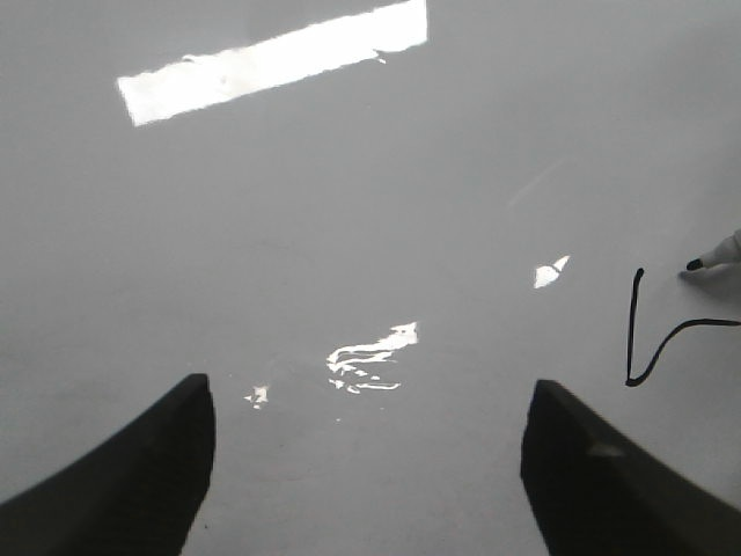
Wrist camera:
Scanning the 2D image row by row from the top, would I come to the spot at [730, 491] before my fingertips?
no
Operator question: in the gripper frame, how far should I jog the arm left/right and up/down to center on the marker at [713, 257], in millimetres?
168mm to the right, 27mm down
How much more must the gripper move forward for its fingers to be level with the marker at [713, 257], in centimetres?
16.2cm
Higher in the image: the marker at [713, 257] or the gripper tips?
the marker at [713, 257]
